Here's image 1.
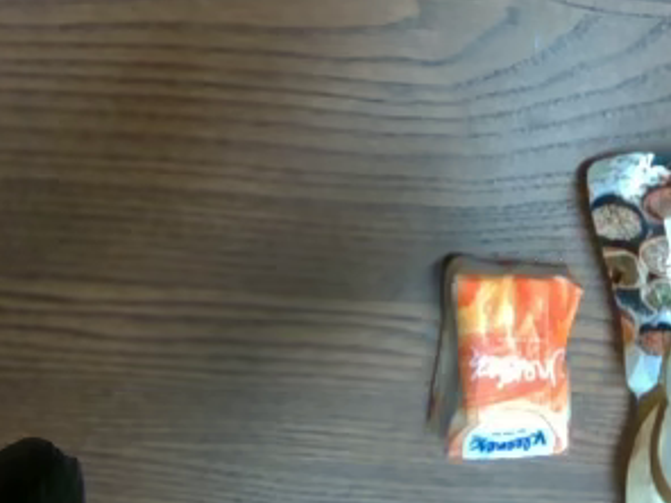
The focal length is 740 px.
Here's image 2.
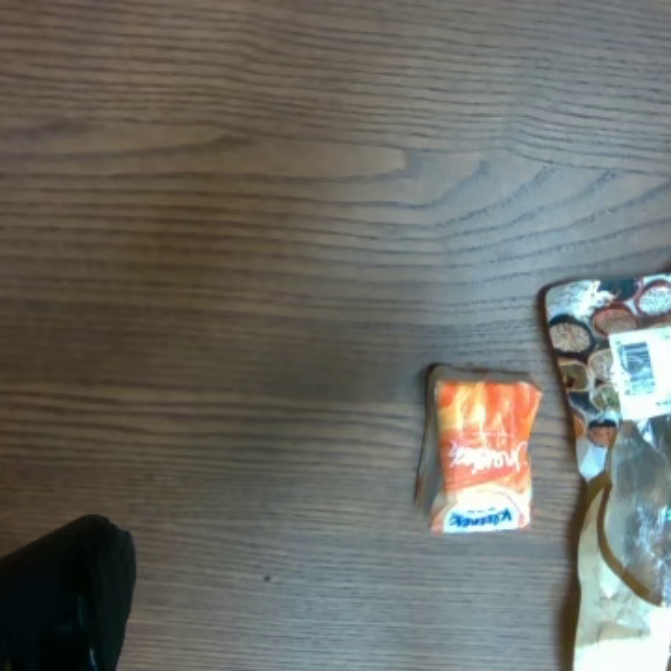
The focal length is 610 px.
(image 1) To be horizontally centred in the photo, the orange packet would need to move left.
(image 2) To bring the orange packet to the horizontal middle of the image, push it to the left.
